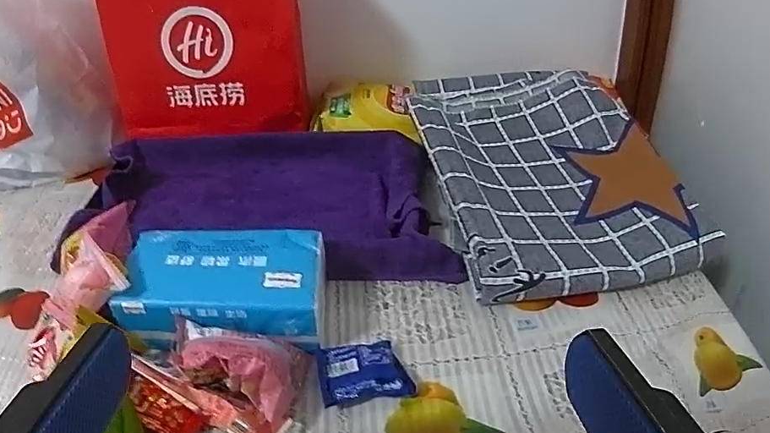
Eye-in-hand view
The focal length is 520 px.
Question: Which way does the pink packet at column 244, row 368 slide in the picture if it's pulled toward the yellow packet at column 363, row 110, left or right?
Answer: Right.

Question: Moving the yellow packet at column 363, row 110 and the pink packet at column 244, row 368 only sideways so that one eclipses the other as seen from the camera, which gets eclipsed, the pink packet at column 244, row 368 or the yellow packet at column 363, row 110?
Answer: The yellow packet.

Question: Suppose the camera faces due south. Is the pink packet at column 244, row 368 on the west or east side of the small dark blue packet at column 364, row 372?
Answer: East.

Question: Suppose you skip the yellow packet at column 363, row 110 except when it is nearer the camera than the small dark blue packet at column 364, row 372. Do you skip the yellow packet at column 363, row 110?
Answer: Yes.

